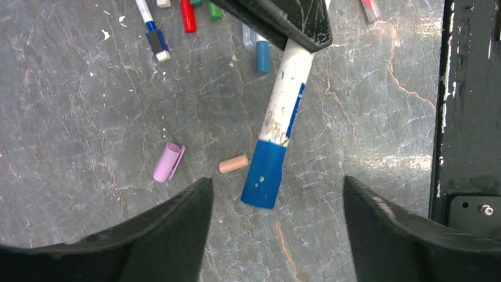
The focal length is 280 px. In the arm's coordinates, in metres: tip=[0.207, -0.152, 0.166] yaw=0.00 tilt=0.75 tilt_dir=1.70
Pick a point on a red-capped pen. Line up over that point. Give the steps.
Red-capped pen: at (187, 13)
Where the gripper would land: (277, 183)
Gap right in the image: about -0.108 m
Gap up in the image: about 0.135 m
Image right, in the arm's axes = (cos(yaw), sin(yaw)) = (cos(0.00), sin(0.00)) = (1.000, 0.000)
Image up, in the arm's axes = (-sin(yaw), cos(yaw)) = (0.000, 1.000)
Move = gap right * image right + gap up * image up = -0.108 * (1.000, 0.000) + 0.135 * (0.000, 1.000) = (-0.108, 0.135) m
Target = tip + move = (0.207, -0.152) + (-0.108, 0.135) = (0.099, -0.017) m
Distance to move = sqrt((-0.108)^2 + 0.135^2) = 0.173 m
Lined up already (within 0.02 m)? 0.173 >= 0.02, so no
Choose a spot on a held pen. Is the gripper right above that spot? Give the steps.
Held pen: at (287, 88)
Where the gripper would land: (277, 183)
Gap right in the image: about 0.007 m
Gap up in the image: about 0.049 m
Image right, in the arm's axes = (cos(yaw), sin(yaw)) = (cos(0.00), sin(0.00)) = (1.000, 0.000)
Image up, in the arm's axes = (-sin(yaw), cos(yaw)) = (0.000, 1.000)
Move = gap right * image right + gap up * image up = 0.007 * (1.000, 0.000) + 0.049 * (0.000, 1.000) = (0.007, 0.049) m
Target = tip + move = (0.207, -0.152) + (0.007, 0.049) = (0.214, -0.103) m
Distance to move = sqrt(0.007^2 + 0.049^2) = 0.049 m
Lined up (within 0.02 m)? 0.049 >= 0.02, so no
